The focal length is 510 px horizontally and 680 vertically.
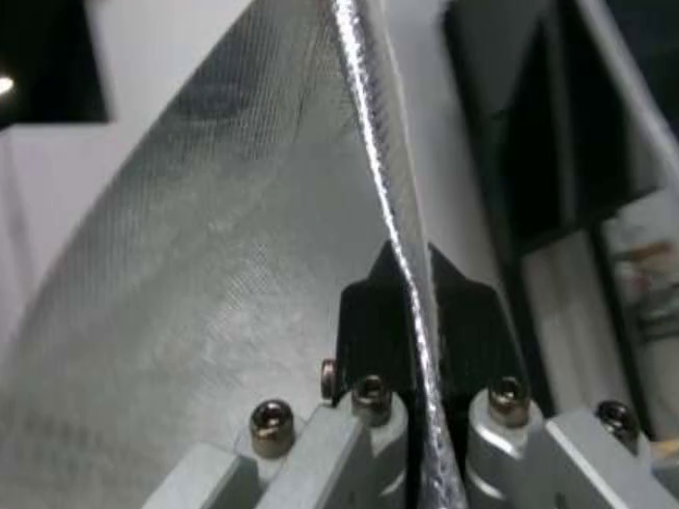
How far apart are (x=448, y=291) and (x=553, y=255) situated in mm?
950

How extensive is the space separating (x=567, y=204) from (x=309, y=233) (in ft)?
2.591

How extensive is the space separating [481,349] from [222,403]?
0.118 m

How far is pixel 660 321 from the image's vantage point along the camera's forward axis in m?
1.059

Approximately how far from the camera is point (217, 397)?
189 mm

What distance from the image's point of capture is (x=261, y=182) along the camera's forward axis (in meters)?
0.173

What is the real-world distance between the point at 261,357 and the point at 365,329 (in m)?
0.086

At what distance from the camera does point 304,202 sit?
173mm

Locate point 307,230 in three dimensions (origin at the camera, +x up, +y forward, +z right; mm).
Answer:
(6, 174, -11)

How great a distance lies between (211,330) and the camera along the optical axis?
7.17 inches

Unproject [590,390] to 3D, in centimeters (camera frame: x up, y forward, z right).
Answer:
(-20.3, 96.5, 50.0)

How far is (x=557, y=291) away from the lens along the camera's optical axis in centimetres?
96.0

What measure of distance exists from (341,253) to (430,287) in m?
0.063

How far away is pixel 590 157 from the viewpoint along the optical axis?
894mm

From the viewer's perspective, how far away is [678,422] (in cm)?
102.5

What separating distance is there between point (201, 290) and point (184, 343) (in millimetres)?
17

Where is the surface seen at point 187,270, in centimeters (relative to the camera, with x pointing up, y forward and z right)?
(-0.4, 17.9, -5.3)

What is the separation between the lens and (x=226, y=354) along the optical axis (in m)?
0.184
